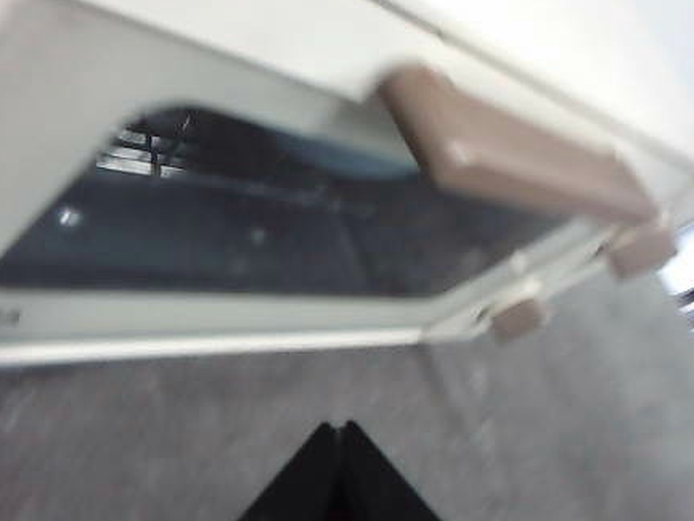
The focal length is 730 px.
What distance separates the oven at pixel <214, 39> from the camera?

It's 0.13 m away.

In this picture, how far from the camera is pixel <421, 163>?

Depth: 0.15 m.

From the camera's viewpoint, is pixel <563, 475> closer in than pixel <225, 315>?

no

Give the 3D distance separating the oven at pixel <214, 39> and pixel <563, 475>.

About 0.47 m apart.

I need the actual distance from pixel <225, 315> to pixel <624, 388>, not the on-screen one.

0.52 m

Does the gap between the lens and pixel <476, 443> exceed 0.25 m?

yes

For this image, determine the depth of pixel <39, 111>.

Roughly 0.14 m.

